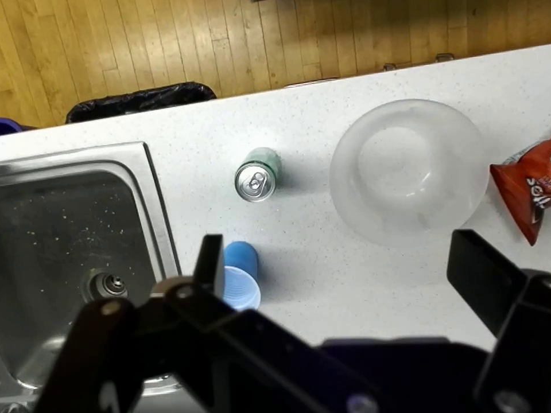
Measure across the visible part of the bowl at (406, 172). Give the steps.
Real size ~ 23.1 cm
Edges: (331, 194), (483, 148)
Size in pixels = sqrt((483 - 331)**2 + (194 - 148)**2) = 159 px
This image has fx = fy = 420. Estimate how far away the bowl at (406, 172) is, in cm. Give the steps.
Depth = focal length * real size / size in pixels = 420 * 23.1 / 159 = 61.0 cm
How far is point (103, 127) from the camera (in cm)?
65.2
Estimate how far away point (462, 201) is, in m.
0.621
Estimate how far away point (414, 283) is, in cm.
68.3
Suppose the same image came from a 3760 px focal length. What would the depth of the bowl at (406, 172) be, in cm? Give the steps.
Depth = focal length * real size / size in pixels = 3760 * 23.1 / 159 = 546.3 cm
